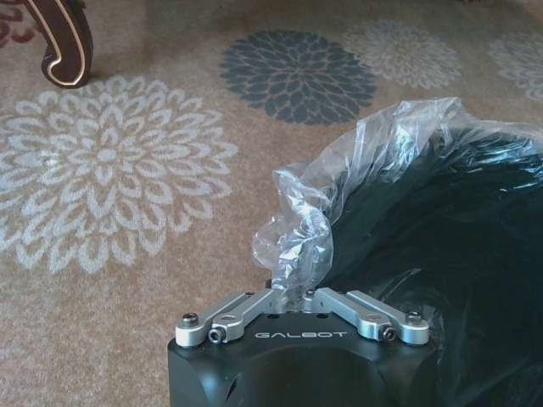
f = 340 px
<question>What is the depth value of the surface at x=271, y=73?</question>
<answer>about 0.782 m</answer>
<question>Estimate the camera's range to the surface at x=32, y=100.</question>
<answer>about 0.634 m</answer>
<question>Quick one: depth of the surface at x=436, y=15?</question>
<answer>about 1.078 m</answer>
